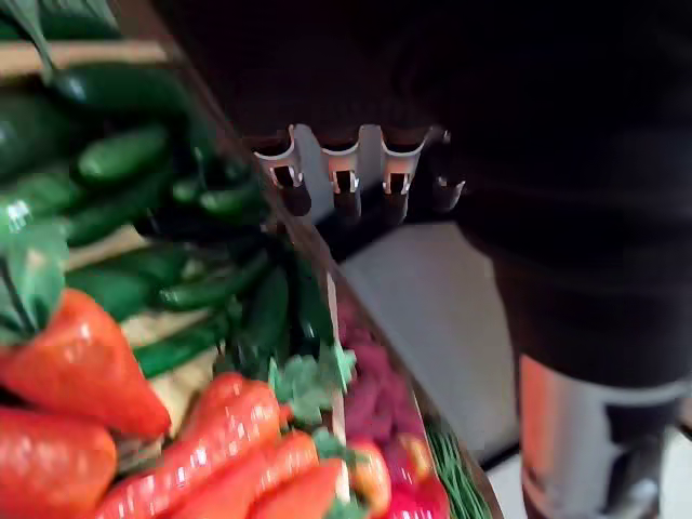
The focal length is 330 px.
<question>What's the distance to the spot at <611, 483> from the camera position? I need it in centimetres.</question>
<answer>Estimated at 7.7 centimetres.</answer>
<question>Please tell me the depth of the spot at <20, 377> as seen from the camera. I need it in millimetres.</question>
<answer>The depth is 99 millimetres.</answer>
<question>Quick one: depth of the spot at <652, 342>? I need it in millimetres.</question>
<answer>It's 61 millimetres away.</answer>
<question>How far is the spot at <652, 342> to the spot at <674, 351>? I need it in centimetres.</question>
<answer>About 0.5 centimetres, straight-line.</answer>
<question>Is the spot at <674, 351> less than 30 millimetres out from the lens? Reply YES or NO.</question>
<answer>NO</answer>
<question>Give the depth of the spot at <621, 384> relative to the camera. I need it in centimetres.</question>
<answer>Approximately 6.6 centimetres.</answer>
